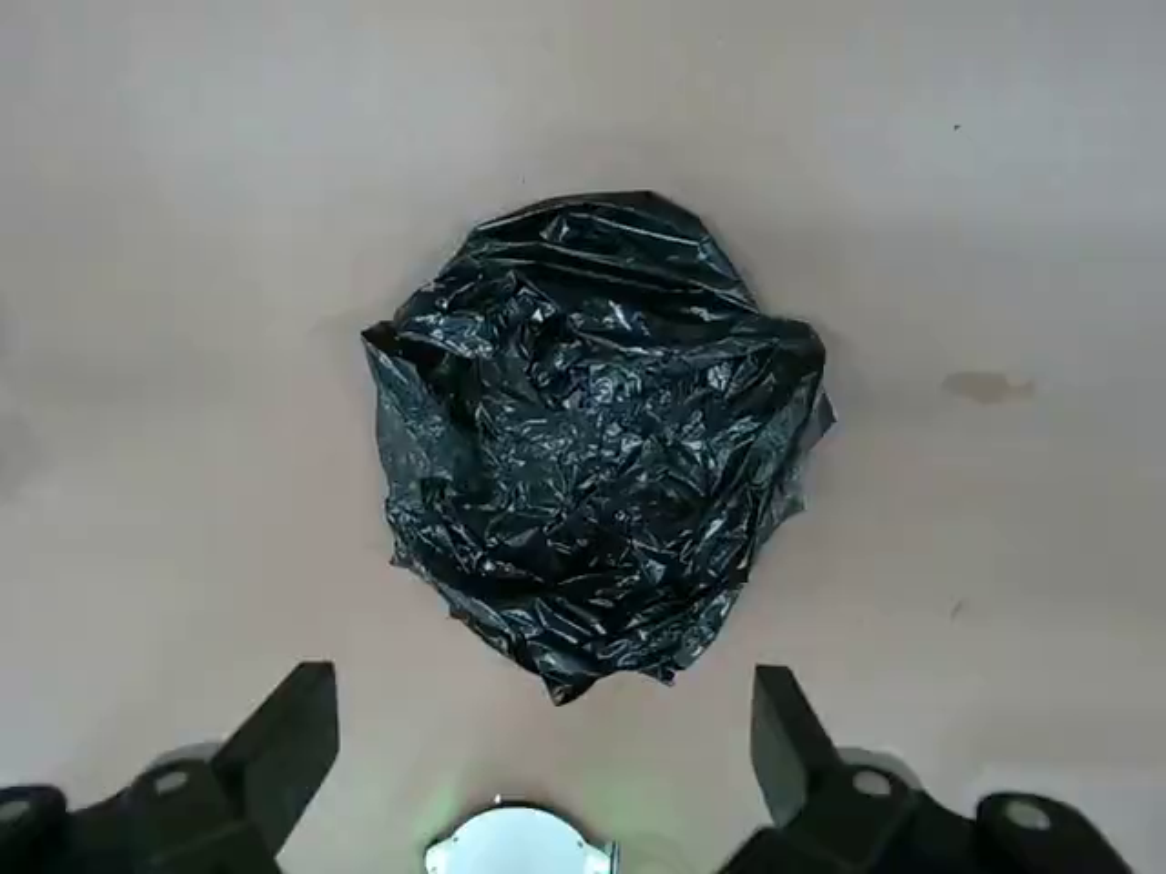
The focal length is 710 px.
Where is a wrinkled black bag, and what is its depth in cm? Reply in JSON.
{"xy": [596, 417], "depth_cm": 54.8}
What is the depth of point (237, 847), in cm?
7.6
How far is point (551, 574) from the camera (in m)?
0.595
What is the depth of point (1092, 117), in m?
0.475
